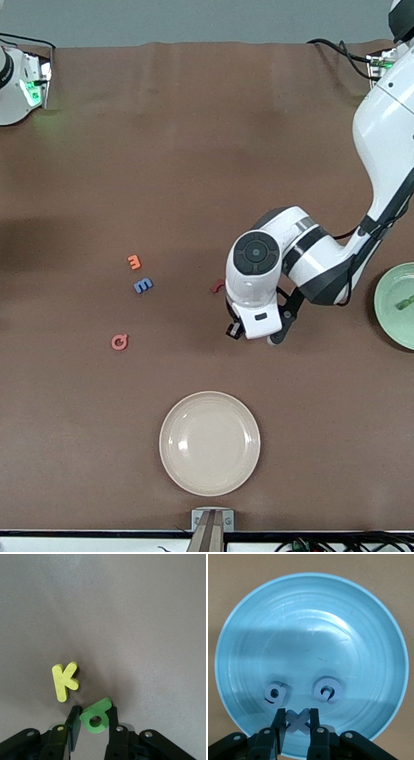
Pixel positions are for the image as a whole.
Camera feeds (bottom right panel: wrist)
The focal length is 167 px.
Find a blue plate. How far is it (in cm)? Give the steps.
Location: (312, 609)
Endpoints: (215, 651), (408, 659)
Apparent size = √((408 - 215)² + (659 - 651)²) = 193 px
Actual size ≈ 19.0 cm
Distance from the camera = focal length × actual size / apparent size = 167 × 19.0 / 193 = 16.4 cm
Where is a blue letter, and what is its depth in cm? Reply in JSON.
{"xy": [297, 721], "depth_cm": 15.3}
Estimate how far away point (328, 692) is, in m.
0.185
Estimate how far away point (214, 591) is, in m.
0.181
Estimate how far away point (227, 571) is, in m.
0.177
